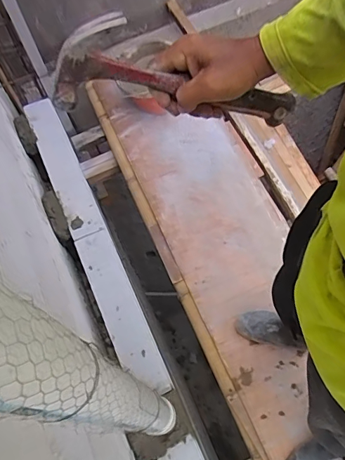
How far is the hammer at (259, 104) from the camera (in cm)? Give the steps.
Edges: (53, 80), (295, 98)
Real size across the view ≈ 25.9 cm
Size in the image = √((295 - 53)² + (98 - 80)²) = 243 px
Focal length ≈ 430 px
Distance from the camera = focal length × real size / size in the image = 430 × 25.9 / 243 = 45.8 cm
